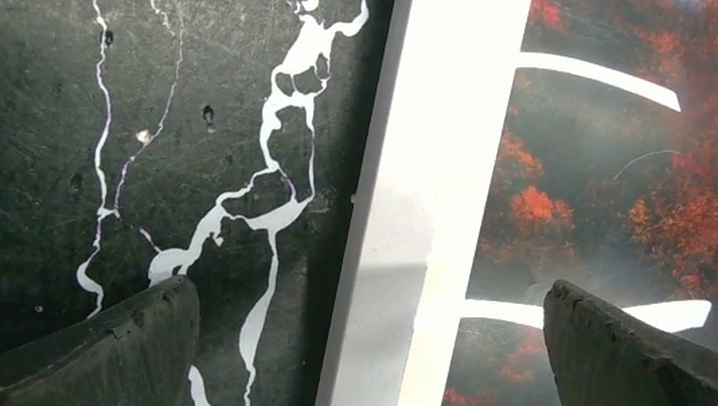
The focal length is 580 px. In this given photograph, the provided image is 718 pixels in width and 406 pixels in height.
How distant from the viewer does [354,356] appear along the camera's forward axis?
17.5 cm

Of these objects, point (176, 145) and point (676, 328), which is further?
point (676, 328)

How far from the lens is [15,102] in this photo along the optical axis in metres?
0.12

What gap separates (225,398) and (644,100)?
16.6 cm

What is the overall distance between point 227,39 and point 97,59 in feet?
0.10

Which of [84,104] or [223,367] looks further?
[223,367]

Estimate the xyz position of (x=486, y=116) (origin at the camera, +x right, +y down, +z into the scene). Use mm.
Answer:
(39, -26, 178)

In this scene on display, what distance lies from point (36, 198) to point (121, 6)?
0.05m

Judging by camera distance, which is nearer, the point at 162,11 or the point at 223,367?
the point at 162,11

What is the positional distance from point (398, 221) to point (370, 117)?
3.1cm

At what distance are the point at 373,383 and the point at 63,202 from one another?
102 mm

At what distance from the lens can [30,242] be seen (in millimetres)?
131

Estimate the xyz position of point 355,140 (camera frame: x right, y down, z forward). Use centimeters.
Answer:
(-0.1, -1.8, 16.8)

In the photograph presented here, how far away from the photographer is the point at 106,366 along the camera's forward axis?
100 millimetres

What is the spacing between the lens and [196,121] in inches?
5.69

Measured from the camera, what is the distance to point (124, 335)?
0.350ft

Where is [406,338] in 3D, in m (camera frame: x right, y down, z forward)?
(0.015, 0.042, 0.181)

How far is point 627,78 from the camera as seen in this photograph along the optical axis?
19.2cm

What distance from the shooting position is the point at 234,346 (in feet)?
0.53

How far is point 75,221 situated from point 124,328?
0.04m

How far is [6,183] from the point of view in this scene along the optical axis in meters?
0.13

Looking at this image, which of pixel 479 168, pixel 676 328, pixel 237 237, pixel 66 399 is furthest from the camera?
pixel 676 328

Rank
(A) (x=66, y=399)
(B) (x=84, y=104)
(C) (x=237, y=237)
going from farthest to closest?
(C) (x=237, y=237) > (B) (x=84, y=104) > (A) (x=66, y=399)
